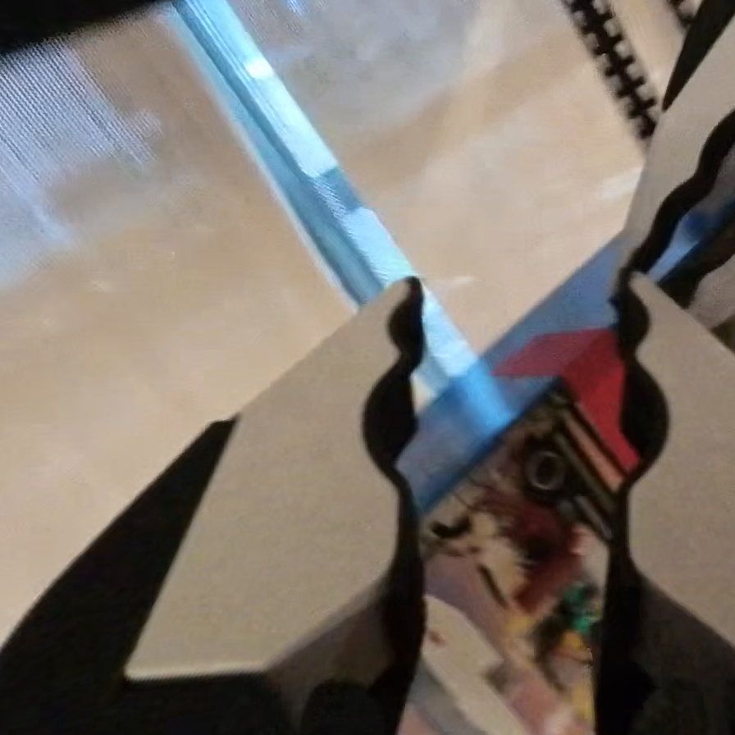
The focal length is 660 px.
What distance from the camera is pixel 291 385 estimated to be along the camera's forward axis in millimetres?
106

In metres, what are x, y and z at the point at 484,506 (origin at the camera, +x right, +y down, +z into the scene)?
(0.035, 0.039, 0.184)

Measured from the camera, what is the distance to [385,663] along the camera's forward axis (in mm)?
78

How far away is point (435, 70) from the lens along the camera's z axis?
0.694m

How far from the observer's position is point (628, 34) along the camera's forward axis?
2.614 ft

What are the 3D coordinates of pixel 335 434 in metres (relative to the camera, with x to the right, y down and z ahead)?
(-0.003, 0.009, 0.094)

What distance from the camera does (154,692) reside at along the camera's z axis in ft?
0.228

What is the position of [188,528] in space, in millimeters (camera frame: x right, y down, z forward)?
(-19, 18, 85)

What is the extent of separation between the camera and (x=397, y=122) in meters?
0.674

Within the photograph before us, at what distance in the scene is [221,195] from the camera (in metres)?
0.603

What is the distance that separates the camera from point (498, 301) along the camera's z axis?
2.336ft

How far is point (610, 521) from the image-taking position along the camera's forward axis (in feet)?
0.637
